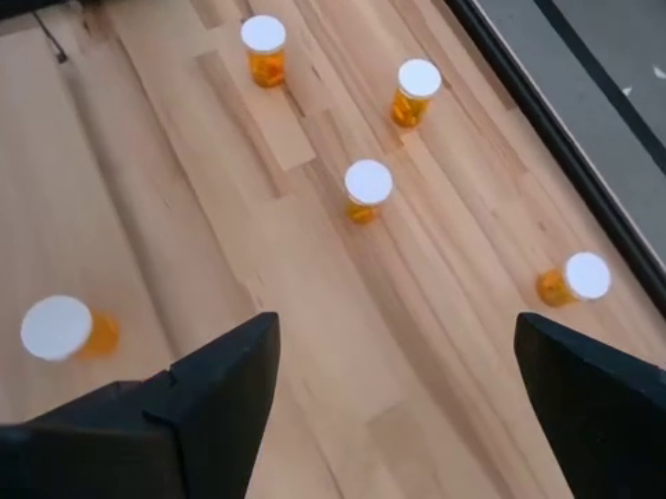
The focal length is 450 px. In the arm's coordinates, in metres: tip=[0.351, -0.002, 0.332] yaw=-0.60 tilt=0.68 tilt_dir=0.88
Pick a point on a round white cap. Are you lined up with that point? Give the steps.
Round white cap: at (56, 325)
Where the gripper would land if lowered vertically: (346, 382)
Error right in the picture: about -0.214 m
Error up in the picture: about 0.033 m
Picture right, in the arm's axes = (cos(yaw), sin(yaw)) = (cos(-0.60), sin(-0.60)) = (0.825, -0.565)
Picture up, in the arm's axes = (-sin(yaw), cos(yaw)) = (0.565, 0.825)
Move = error right * picture right + error up * picture up = -0.214 * (0.825, -0.565) + 0.033 * (0.565, 0.825) = (-0.158, 0.148) m
Goal = tip + move = (0.351, -0.002) + (-0.158, 0.148) = (0.193, 0.146) m
Length of the move = sqrt((-0.158)^2 + 0.148^2) = 0.216 m
Lined up (within 0.02 m)? 0.216 >= 0.02, so no
